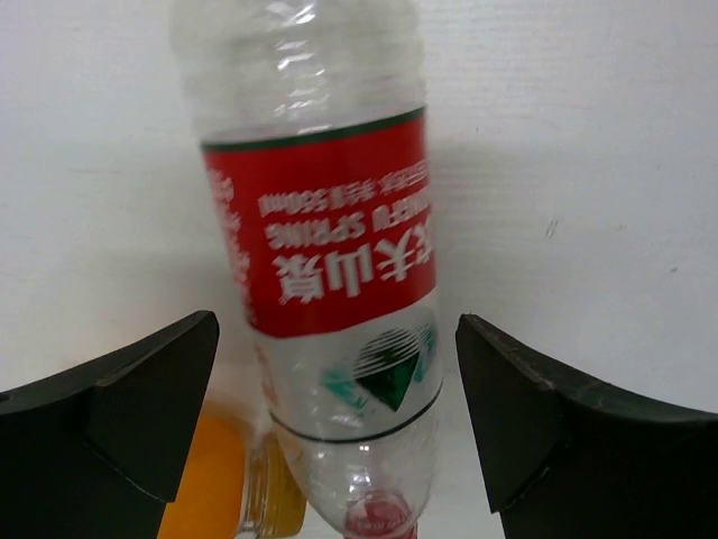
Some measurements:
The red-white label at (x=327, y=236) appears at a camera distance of 4.2 in.
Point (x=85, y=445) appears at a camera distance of 3.1 in.
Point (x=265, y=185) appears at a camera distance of 4.1 in.
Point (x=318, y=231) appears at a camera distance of 4.2 in.
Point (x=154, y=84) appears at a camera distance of 5.9 in.
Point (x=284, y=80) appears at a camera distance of 5.8 in.
